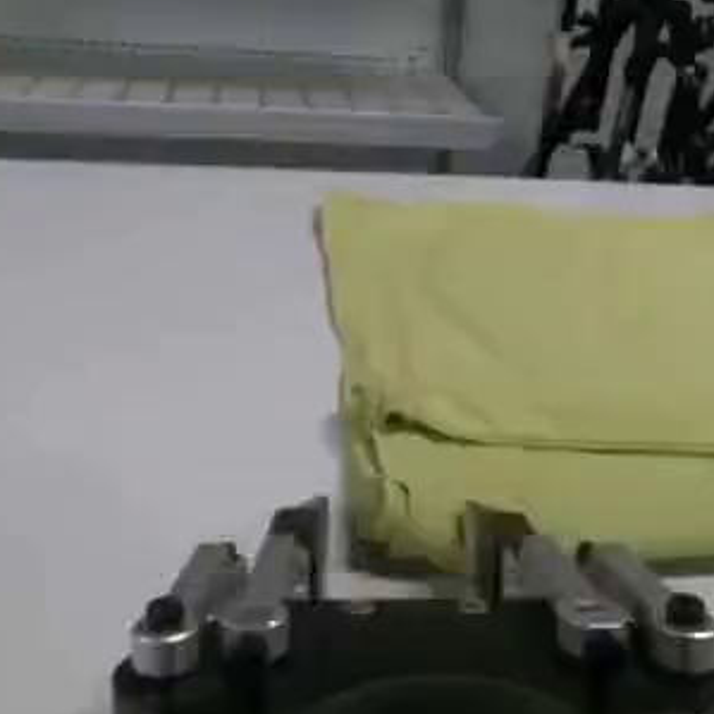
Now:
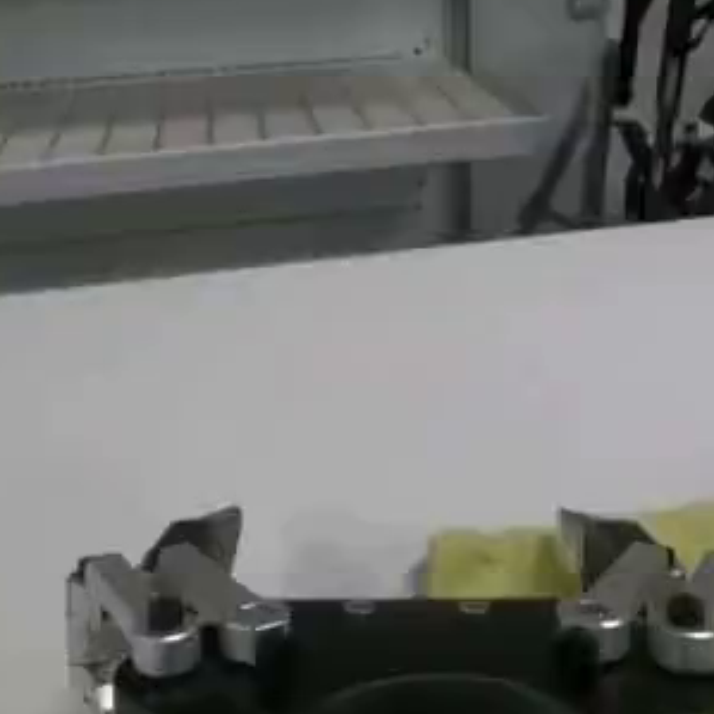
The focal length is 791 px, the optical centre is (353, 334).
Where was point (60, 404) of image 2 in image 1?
[67, 219]
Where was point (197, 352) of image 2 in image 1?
[171, 204]
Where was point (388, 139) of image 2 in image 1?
[368, 120]
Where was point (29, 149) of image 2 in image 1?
[60, 89]
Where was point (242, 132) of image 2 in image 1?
[245, 99]
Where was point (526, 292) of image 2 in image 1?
[424, 202]
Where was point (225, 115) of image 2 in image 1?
[232, 87]
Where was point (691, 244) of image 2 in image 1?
[562, 191]
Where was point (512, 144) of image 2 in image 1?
[476, 139]
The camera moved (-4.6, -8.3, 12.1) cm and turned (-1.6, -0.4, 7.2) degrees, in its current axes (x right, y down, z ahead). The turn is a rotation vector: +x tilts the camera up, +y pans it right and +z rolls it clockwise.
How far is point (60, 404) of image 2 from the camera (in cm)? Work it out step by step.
In image 1: (67, 219)
Lens distortion: small
With the camera's turn undone = (67, 219) rotated by (1.6, 0.4, -7.2) degrees = (59, 233)
Disparity in y = 233 - 404 = -171 px
Pixels from centre = 233 - 334 = -101 px
Depth = (focal length * move down - pixels from centre * move ahead) / disparity = (791 * (-8.3) - (-101) * 12.1) / (-171) = (-6565.3 - (-1222.1)) / (-171) = -5343.2 / (-171) = 31.2 cm
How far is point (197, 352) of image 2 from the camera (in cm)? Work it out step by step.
In image 1: (171, 204)
Lens distortion: small
With the camera's turn undone = (171, 204) rotated by (1.6, 0.4, -7.2) degrees = (160, 205)
Disparity in y = 205 - 352 = -147 px
Pixels from centre = 205 - 334 = -129 px
Depth = (focal length * move down - pixels from centre * move ahead) / disparity = (791 * (-8.3) - (-129) * 12.1) / (-147) = (-6565.3 - (-1560.9)) / (-147) = -5004.4 / (-147) = 34.0 cm
